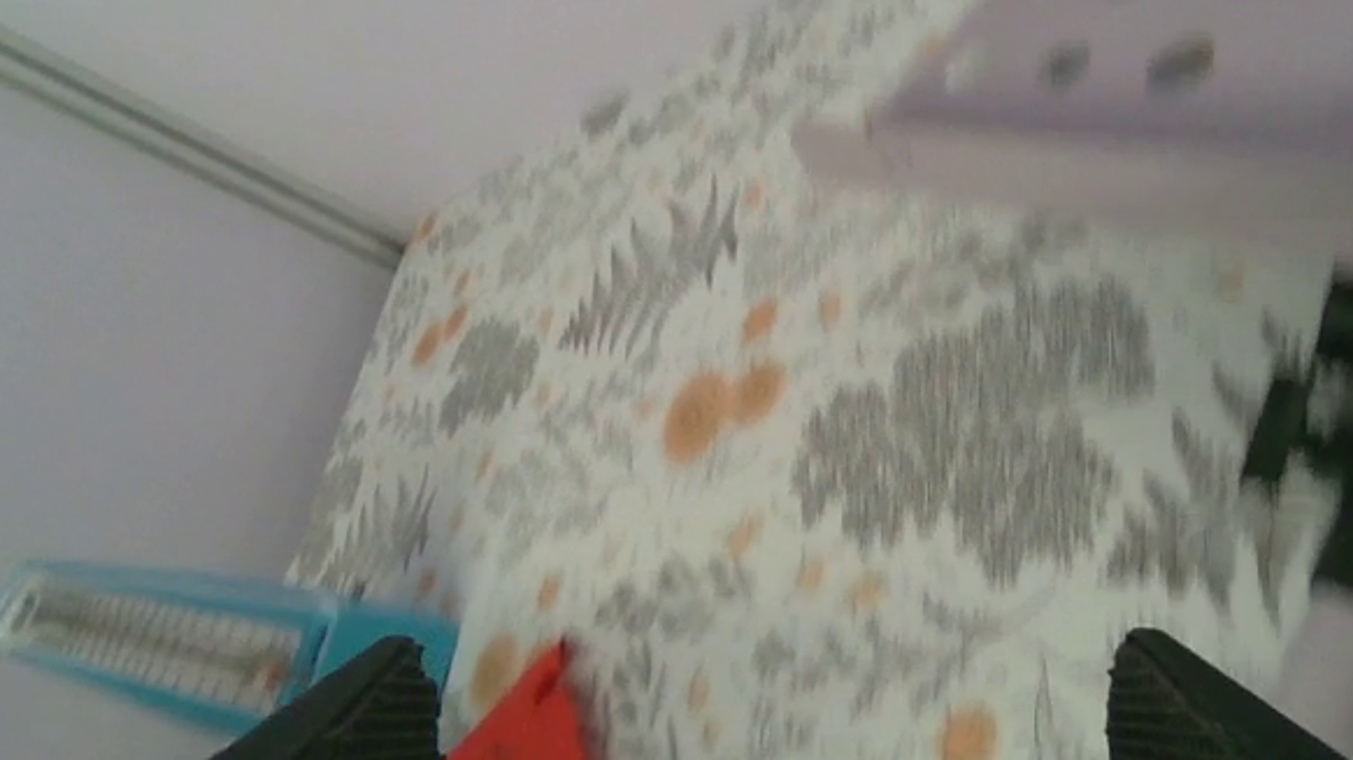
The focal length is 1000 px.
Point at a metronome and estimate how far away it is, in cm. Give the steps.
Location: (166, 635)
Endpoints: (209, 729), (228, 577)
Apparent size = √((228 − 209)² + (729 − 577)²) = 153 px
True size ≈ 7.4 cm
Depth = focal length × true size / apparent size = 1000 × 7.4 / 153 = 48.4 cm
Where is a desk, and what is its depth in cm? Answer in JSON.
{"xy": [1193, 347], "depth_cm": 30.4}
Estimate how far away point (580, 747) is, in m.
0.42
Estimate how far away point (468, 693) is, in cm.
51.6
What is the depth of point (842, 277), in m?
0.44
